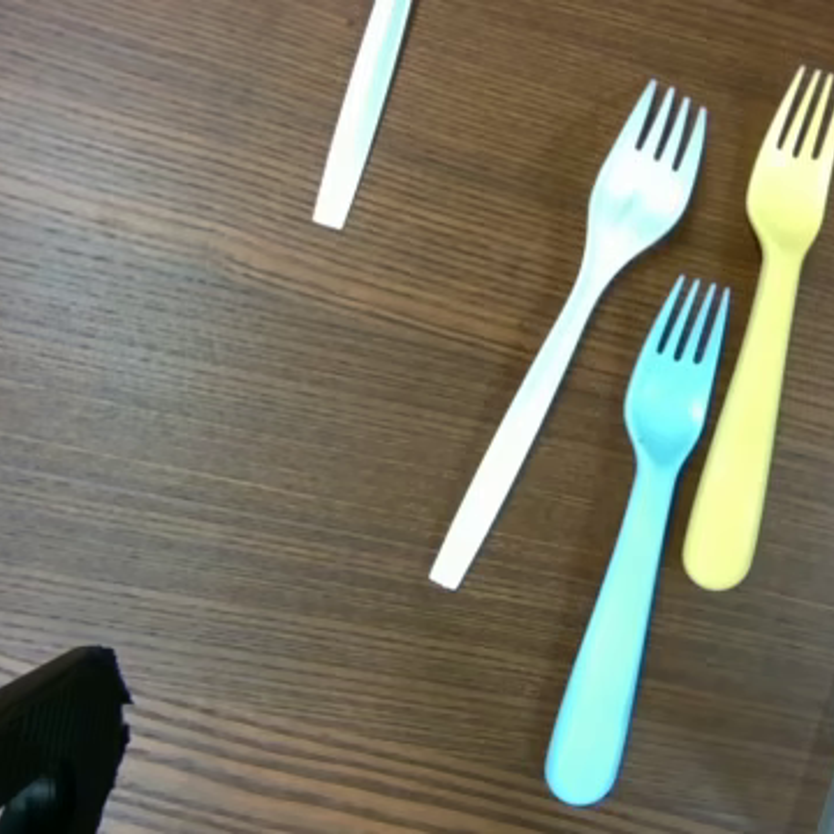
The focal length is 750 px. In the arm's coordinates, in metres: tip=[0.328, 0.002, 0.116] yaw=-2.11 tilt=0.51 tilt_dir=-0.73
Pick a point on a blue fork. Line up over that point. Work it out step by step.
Blue fork: pixel (672, 383)
Spot straight below the gripper: (435, 549)
Error right in the image ≈ 0.071 m
Error up in the image ≈ 0.051 m
Image right, in the arm's axes = (cos(yaw), sin(yaw)) = (cos(-2.11), sin(-2.11)) = (-0.513, -0.858)
Image up, in the arm's axes = (-sin(yaw), cos(yaw)) = (0.858, -0.513)
Move = error right * image right + error up * image up = 0.071 * (-0.513, -0.858) + 0.051 * (0.858, -0.513) = (0.007, -0.087) m
Target = tip + move = (0.328, 0.002) + (0.007, -0.087) = (0.335, -0.085) m
Length of the move = sqrt(0.007^2 + (-0.087)^2) = 0.087 m
Lined up to begin with (within 0.02 m)? 0.087 >= 0.02, so no
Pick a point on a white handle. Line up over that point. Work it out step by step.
White handle: pixel (522, 420)
Spot straight below the gripper: (435, 549)
Error right in the image ≈ 0.026 m
Error up in the image ≈ 0.039 m
Image right, in the arm's axes = (cos(yaw), sin(yaw)) = (cos(-2.11), sin(-2.11)) = (-0.513, -0.858)
Image up, in the arm's axes = (-sin(yaw), cos(yaw)) = (0.858, -0.513)
Move = error right * image right + error up * image up = 0.026 * (-0.513, -0.858) + 0.039 * (0.858, -0.513) = (0.020, -0.042) m
Target = tip + move = (0.328, 0.002) + (0.020, -0.042) = (0.348, -0.040) m
Length of the move = sqrt(0.020^2 + (-0.042)^2) = 0.047 m
Lined up to begin with (within 0.02 m)? 0.047 >= 0.02, so no
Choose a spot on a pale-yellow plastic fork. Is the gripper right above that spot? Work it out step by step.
Pale-yellow plastic fork: pixel (795, 161)
Spot straight below the gripper: (435, 549)
Error right in the image ≈ 0.110 m
Error up in the image ≈ 0.120 m
Image right, in the arm's axes = (cos(yaw), sin(yaw)) = (cos(-2.11), sin(-2.11)) = (-0.513, -0.858)
Image up, in the arm's axes = (-sin(yaw), cos(yaw)) = (0.858, -0.513)
Move = error right * image right + error up * image up = 0.110 * (-0.513, -0.858) + 0.120 * (0.858, -0.513) = (0.047, -0.156) m
Target = tip + move = (0.328, 0.002) + (0.047, -0.156) = (0.375, -0.154) m
Length of the move = sqrt(0.047^2 + (-0.156)^2) = 0.163 m
Lined up (within 0.02 m)? 0.163 >= 0.02, so no
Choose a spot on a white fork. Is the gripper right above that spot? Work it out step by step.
White fork: pixel (647, 177)
Spot straight below the gripper: (435, 549)
Error right in the image ≈ 0.060 m
Error up in the image ≈ 0.110 m
Image right, in the arm's axes = (cos(yaw), sin(yaw)) = (cos(-2.11), sin(-2.11)) = (-0.513, -0.858)
Image up, in the arm's axes = (-sin(yaw), cos(yaw)) = (0.858, -0.513)
Move = error right * image right + error up * image up = 0.060 * (-0.513, -0.858) + 0.110 * (0.858, -0.513) = (0.064, -0.108) m
Target = tip + move = (0.328, 0.002) + (0.064, -0.108) = (0.392, -0.106) m
Length of the move = sqrt(0.064^2 + (-0.108)^2) = 0.126 m
Lined up (within 0.02 m)? 0.126 >= 0.02, so no
